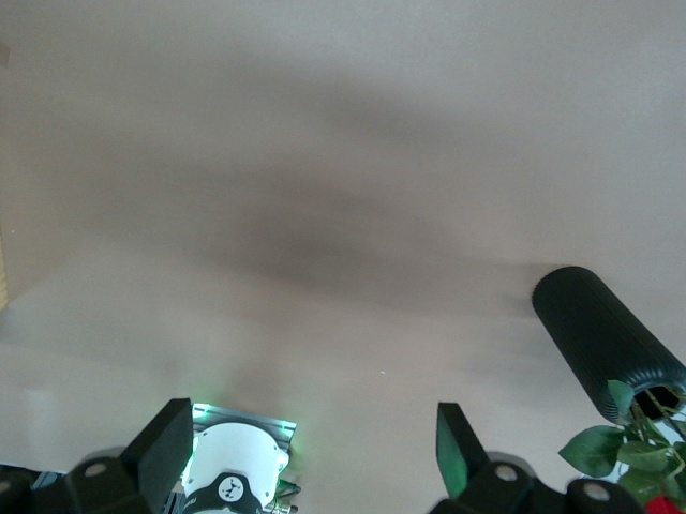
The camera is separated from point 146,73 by 435 mm.
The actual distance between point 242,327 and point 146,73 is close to 349 mm.
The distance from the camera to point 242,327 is 608 mm.
